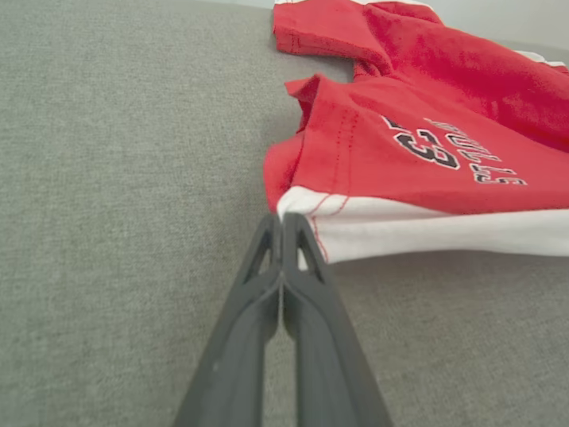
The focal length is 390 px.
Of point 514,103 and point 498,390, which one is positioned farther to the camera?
point 514,103

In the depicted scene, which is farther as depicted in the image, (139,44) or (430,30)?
(430,30)

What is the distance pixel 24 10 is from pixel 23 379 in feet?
0.728

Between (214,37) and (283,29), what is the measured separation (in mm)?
48

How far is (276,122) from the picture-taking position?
21.3 cm

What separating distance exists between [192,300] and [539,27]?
79.1 centimetres

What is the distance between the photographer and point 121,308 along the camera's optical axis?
13.6 cm

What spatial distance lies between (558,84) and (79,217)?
0.280 meters

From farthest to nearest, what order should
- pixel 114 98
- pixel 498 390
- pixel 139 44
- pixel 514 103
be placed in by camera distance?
pixel 514 103 → pixel 139 44 → pixel 114 98 → pixel 498 390

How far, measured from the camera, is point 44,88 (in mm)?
184

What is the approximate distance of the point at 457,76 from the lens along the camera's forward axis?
0.880 feet

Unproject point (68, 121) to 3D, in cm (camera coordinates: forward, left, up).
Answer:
(17.5, 10.1, 4.3)

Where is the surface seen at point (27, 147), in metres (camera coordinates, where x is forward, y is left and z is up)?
(0.161, 0.110, 0.028)

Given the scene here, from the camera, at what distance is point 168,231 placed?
0.512 ft

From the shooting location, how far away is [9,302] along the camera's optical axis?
0.414ft

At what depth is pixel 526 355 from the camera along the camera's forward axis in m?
0.177

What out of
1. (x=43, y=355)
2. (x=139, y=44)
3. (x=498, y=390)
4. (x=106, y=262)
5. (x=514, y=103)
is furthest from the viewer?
(x=514, y=103)

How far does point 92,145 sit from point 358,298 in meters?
0.134

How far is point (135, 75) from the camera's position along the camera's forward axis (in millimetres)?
206

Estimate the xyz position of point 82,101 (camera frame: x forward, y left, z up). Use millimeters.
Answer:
(185, 100, 55)

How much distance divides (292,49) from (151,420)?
0.234m

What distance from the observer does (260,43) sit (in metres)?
0.267

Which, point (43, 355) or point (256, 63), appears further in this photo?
point (256, 63)
